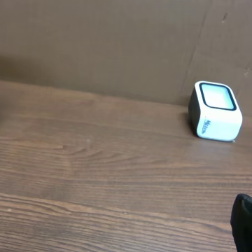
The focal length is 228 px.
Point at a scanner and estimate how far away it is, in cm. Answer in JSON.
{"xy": [216, 110], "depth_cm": 47.1}
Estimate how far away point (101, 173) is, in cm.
35.7
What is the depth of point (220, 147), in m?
0.469
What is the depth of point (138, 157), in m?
0.404
